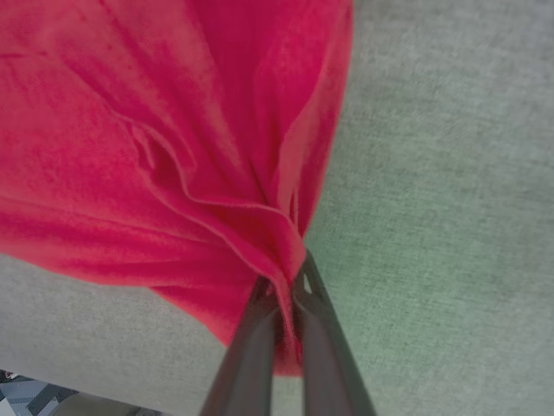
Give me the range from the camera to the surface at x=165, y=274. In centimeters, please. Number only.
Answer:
10.0
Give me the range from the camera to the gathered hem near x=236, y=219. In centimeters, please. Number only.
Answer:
9.0
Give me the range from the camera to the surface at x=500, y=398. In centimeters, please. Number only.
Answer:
11.0
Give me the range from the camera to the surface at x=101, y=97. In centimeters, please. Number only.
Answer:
8.2
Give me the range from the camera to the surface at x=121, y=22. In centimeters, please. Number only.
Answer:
7.4
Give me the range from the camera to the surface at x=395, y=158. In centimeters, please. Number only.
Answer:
8.3
